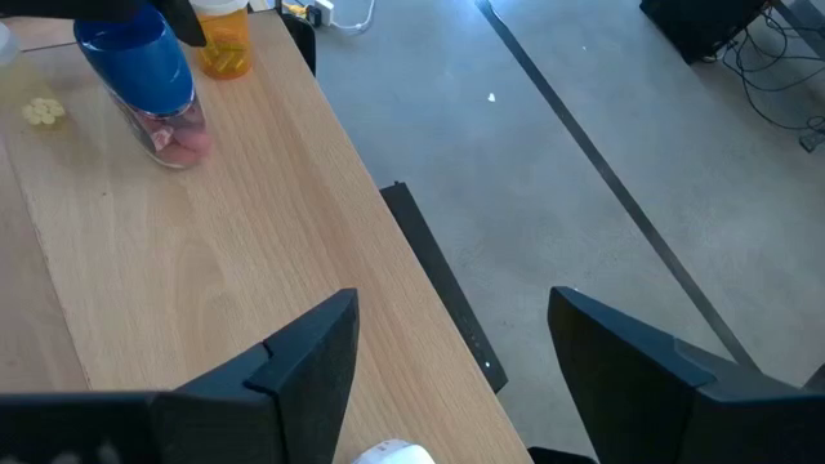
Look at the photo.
**Question:** find the forward offset of the white lid located at (9,49) from the fingertips along the tool axis
a. 82 mm
b. 138 mm
c. 29 mm
d. 49 mm
**Answer:** b

**Question:** Along the tool's up/down axis, how far is the blue-lidded jar located at (130,49) from the gripper's pointing line?
a. down by 68 mm
b. up by 68 mm
**Answer:** b

**Question:** lateral offset of the white lid located at (9,49) from the gripper fingers?
a. left by 225 mm
b. right by 225 mm
**Answer:** a

**Question:** From the wrist camera, does the blue-lidded jar located at (130,49) show up left or right of the gripper?
a. right
b. left
**Answer:** b

**Question:** how much further does the gripper need to advance to be level with the blue-lidded jar located at (130,49)
a. 115 mm
b. 220 mm
c. 421 mm
**Answer:** a

